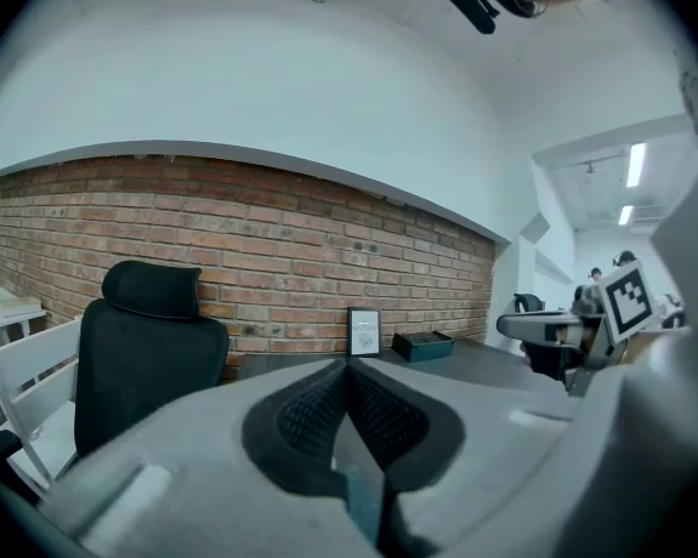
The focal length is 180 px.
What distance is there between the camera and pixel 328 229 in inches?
27.00

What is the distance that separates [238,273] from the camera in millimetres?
573

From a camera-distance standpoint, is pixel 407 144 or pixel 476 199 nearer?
pixel 407 144

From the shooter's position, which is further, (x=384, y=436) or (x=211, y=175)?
(x=211, y=175)

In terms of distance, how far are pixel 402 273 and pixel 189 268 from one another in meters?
0.834

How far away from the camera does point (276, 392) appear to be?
0.069m

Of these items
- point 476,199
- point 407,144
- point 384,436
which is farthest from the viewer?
point 476,199

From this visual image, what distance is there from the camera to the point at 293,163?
523 millimetres

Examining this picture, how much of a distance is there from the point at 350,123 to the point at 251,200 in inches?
17.93

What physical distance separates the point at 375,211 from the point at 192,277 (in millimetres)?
707

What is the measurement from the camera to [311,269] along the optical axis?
67.0cm

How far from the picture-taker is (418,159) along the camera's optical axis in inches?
26.22

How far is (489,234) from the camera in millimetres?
975

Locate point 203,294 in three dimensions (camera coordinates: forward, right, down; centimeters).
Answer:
(52.8, -49.5, 5.6)

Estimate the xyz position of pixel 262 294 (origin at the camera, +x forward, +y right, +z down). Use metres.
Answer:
(0.608, -0.302, 0.055)

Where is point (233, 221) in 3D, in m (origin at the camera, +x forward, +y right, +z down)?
(0.554, -0.398, -0.197)

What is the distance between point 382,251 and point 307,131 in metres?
0.546

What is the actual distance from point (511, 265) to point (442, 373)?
40.78 inches

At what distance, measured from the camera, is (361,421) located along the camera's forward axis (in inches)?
3.65

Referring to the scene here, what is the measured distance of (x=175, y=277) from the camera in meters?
0.399

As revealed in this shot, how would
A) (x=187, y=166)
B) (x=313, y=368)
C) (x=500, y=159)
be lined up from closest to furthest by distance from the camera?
(x=313, y=368) < (x=187, y=166) < (x=500, y=159)

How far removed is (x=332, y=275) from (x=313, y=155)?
42.9cm

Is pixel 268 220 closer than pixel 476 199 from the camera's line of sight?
Yes
